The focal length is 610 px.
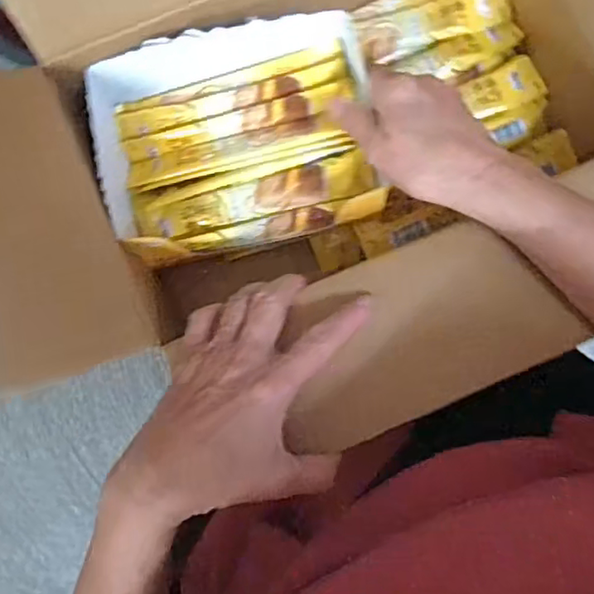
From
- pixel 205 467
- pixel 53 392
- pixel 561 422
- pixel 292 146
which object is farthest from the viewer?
pixel 53 392

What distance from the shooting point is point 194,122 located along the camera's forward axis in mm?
460

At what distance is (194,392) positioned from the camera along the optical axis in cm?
34.5

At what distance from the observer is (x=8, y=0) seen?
368mm

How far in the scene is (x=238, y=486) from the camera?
13.13 inches

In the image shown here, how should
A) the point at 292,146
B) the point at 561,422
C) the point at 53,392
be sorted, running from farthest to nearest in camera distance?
1. the point at 53,392
2. the point at 292,146
3. the point at 561,422

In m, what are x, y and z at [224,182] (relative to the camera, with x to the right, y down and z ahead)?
(-0.054, -0.086, 0.459)

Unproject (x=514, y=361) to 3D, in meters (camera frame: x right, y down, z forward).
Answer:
(0.138, 0.041, 0.381)

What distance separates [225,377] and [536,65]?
348 millimetres

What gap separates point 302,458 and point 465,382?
0.114 meters

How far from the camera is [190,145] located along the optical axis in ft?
1.521

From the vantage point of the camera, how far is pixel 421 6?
1.645 feet

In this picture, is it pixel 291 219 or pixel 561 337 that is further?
pixel 291 219

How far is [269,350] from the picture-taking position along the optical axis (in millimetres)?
365

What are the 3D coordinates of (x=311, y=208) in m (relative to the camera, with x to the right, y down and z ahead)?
(0.011, -0.066, 0.450)

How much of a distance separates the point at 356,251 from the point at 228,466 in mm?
222

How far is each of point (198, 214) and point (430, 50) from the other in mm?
236

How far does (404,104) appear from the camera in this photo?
373 mm

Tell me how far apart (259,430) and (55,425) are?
30.65 inches

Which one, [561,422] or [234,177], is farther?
[234,177]

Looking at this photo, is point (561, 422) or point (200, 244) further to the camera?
point (200, 244)

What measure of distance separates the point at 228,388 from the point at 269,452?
43 mm

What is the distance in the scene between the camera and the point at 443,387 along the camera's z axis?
1.255 feet
